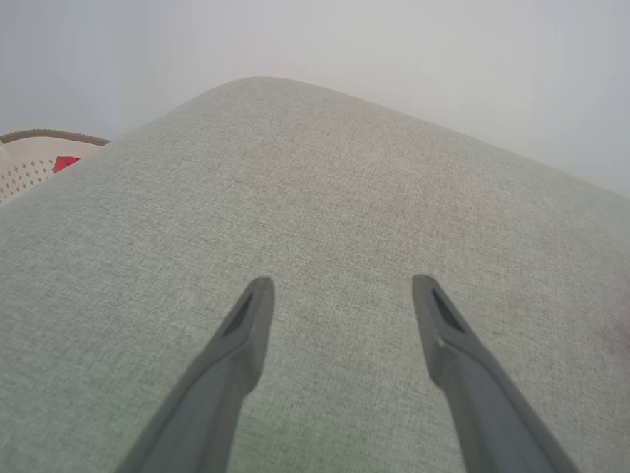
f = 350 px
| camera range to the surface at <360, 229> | 0.226 metres |
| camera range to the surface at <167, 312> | 0.180 metres |
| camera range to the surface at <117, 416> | 0.150 metres |
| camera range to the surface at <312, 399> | 0.157 metres |
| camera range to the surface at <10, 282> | 0.187 metres |
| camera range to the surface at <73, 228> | 0.214 metres |
